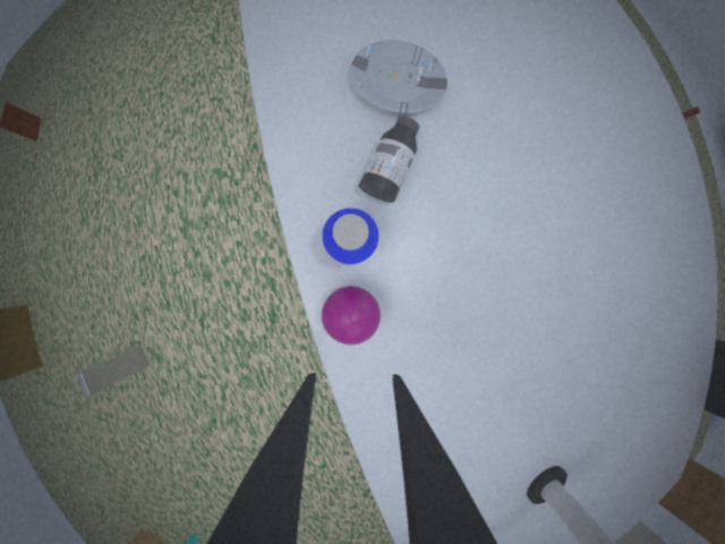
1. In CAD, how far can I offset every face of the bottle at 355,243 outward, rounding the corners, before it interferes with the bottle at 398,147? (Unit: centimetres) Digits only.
3.6
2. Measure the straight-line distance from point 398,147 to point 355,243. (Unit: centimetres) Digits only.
14.1
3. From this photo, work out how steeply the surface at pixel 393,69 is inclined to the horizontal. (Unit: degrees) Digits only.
0
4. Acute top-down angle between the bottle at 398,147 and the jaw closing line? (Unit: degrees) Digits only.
67
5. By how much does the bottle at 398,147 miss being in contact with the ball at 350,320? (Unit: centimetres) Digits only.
10.7
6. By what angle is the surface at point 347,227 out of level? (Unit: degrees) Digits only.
0
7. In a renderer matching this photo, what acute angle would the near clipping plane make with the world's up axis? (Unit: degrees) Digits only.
87
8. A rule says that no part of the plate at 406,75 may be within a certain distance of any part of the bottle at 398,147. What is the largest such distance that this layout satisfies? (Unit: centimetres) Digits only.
1.5
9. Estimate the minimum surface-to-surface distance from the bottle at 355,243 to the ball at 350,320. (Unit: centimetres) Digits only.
2.4
